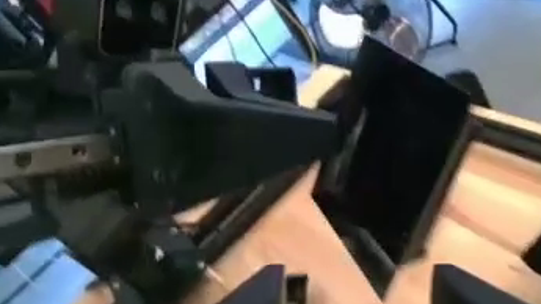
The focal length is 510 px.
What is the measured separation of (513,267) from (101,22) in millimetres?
367

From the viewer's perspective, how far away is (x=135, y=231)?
613mm

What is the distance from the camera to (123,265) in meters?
0.601

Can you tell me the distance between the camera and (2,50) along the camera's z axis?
25.1cm

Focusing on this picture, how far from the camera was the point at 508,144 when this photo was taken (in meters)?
0.498

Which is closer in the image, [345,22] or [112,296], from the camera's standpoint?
[112,296]

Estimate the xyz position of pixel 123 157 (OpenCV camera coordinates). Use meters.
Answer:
(-0.055, 0.002, 0.198)

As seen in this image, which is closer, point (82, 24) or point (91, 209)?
point (82, 24)

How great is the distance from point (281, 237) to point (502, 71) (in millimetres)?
1612

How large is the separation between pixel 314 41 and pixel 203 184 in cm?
201.3

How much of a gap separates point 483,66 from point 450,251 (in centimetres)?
173.0

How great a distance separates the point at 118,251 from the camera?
1.938 ft

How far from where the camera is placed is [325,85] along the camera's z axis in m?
0.768

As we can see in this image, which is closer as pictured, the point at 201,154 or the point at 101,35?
the point at 201,154

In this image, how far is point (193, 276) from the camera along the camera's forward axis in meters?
0.631

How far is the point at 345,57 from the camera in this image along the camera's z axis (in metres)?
2.017

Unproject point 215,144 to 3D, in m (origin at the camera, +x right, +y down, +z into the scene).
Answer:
(-0.020, -0.002, 0.191)

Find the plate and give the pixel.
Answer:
[394,163]
